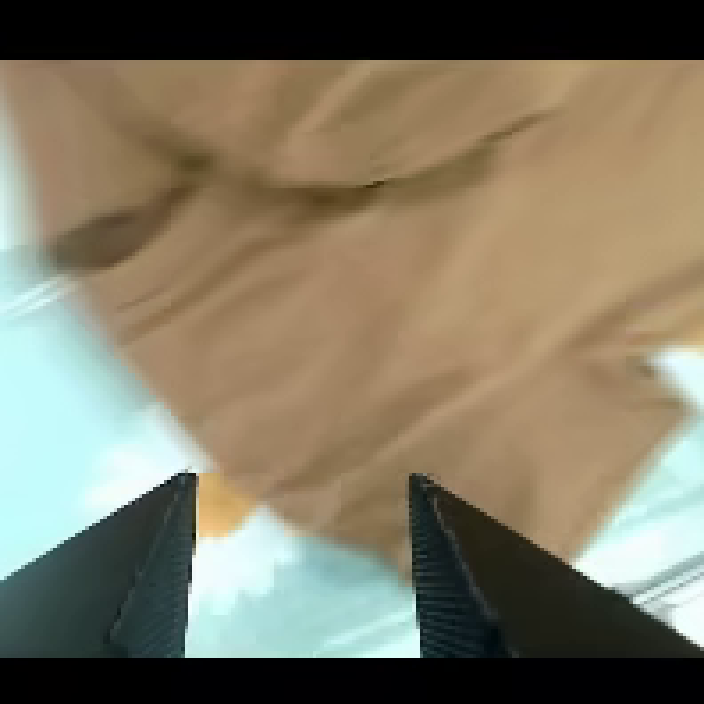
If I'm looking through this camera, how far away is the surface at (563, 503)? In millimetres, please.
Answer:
497
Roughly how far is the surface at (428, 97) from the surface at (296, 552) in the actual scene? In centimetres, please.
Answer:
21.4
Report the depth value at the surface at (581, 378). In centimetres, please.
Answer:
46.0
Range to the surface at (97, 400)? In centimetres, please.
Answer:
31.9
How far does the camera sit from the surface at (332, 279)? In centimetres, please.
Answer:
35.3
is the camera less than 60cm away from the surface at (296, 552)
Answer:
yes
